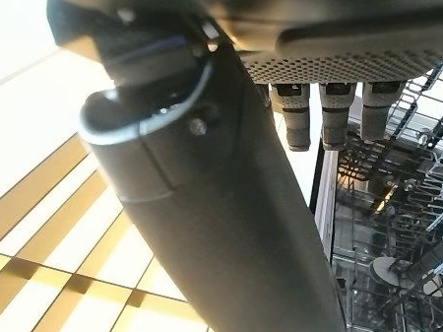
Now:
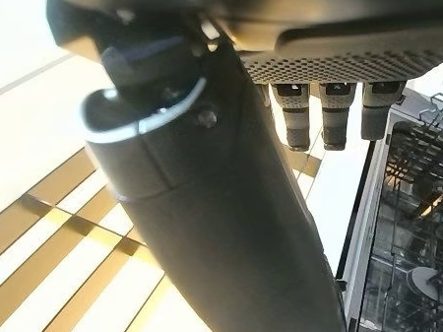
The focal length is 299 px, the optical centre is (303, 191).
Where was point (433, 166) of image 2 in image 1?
[381, 163]
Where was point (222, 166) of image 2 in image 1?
on the gripper
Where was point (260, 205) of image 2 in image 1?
on the gripper
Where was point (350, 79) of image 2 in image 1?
on the gripper
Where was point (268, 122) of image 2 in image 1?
on the gripper
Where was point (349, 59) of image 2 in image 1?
on the gripper
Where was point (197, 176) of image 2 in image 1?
on the gripper
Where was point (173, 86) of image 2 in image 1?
on the gripper
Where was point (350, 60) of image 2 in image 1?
on the gripper
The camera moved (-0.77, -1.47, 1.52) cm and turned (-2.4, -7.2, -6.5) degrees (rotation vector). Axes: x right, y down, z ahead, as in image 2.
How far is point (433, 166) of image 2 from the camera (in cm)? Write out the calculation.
Same point in image 1: (381, 163)
Lens distortion: small
Without the rotation = (381, 163) rotated by (2.4, 7.2, 6.5) degrees = (427, 160)
Shift in x = 427 − 433 = -6 px, too small to triangulate
Depth by eye ≈ 59.0 cm
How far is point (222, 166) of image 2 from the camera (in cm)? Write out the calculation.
Same point in image 1: it moves with the camera, so can't triangulate
Depth by eye ≈ 5.2 cm
